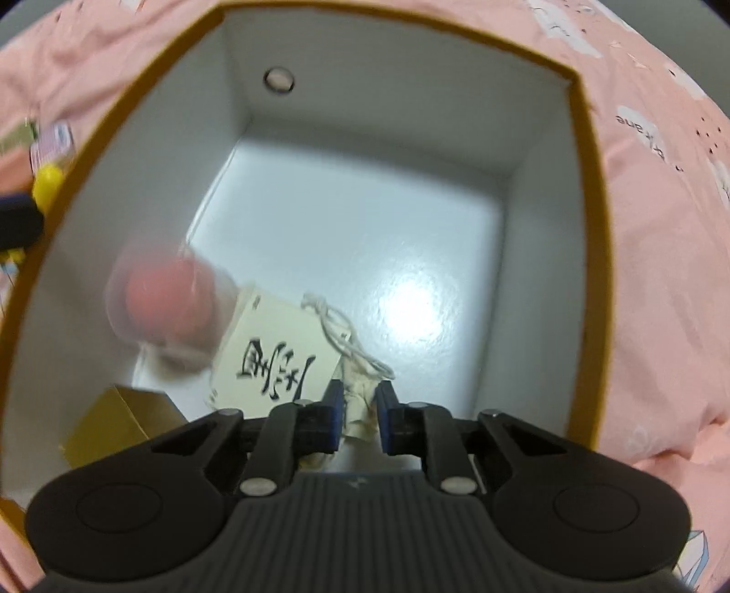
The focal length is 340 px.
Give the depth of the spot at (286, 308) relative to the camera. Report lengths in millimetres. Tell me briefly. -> Depth: 182 millimetres.
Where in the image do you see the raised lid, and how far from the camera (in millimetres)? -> No raised lid in view, so I can't say.
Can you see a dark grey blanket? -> No
